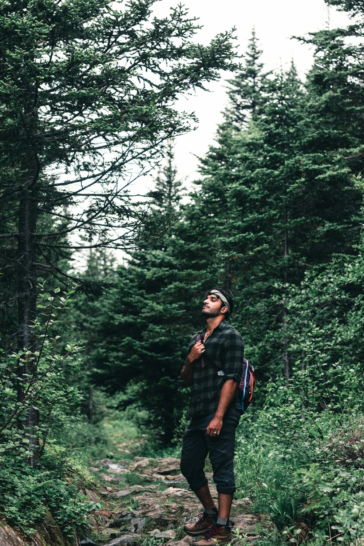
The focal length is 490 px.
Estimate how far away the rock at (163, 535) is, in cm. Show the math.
Edge pixels: (154, 537), (176, 533)
True size: about 24.9 cm
Apparent size = sqrt((176 - 154)^2 + (537 - 533)^2) = 22 px
Depth = focal length * true size / apparent size = 490 * 24.9 / 22 = 554.6 cm
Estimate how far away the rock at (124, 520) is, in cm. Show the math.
Edge pixels: (112, 525), (133, 513)
True size: about 33.3 cm
Apparent size = sqrt((133 - 112)^2 + (525 - 513)^2) = 24 px
Depth = focal length * true size / apparent size = 490 * 33.3 / 24 = 679.9 cm
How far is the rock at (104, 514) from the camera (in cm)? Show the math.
Edge pixels: (95, 510), (112, 516)
True size: about 25.8 cm
Apparent size = sqrt((112 - 95)^2 + (516 - 510)^2) = 18 px
Depth = focal length * true size / apparent size = 490 * 25.8 / 18 = 702.3 cm
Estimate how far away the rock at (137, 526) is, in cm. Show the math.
Edge pixels: (127, 527), (144, 527)
True size: about 21.2 cm
Apparent size = 144 - 127 = 17 px
Depth = focal length * true size / apparent size = 490 * 21.2 / 17 = 611.1 cm
